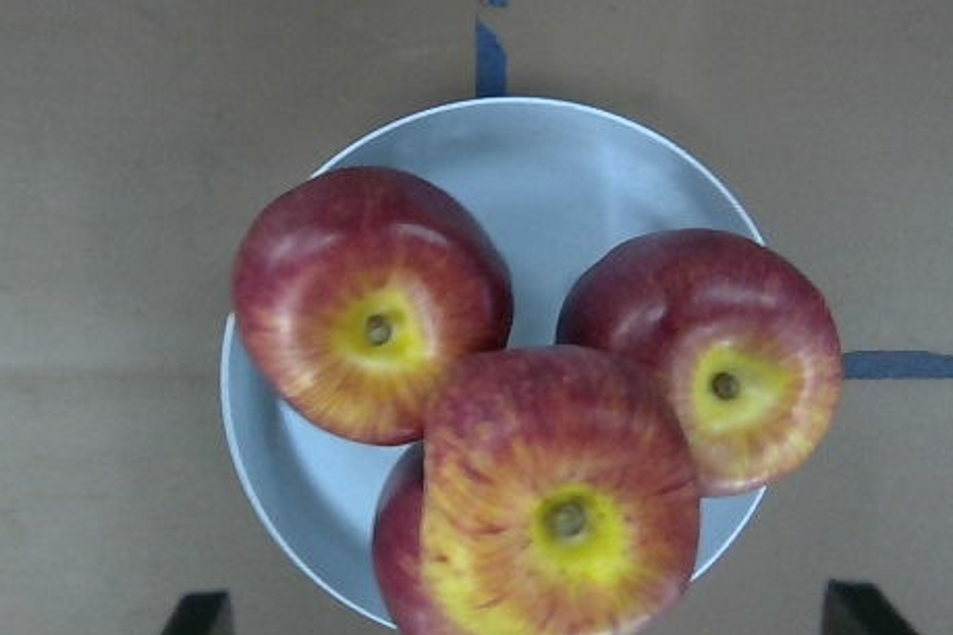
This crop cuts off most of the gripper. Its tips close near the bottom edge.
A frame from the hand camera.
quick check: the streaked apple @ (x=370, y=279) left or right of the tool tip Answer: left
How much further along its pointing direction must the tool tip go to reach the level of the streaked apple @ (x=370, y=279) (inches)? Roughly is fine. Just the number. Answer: 4
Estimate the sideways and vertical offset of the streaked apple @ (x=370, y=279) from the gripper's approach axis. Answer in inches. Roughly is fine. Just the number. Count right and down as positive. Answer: (-1, -2)
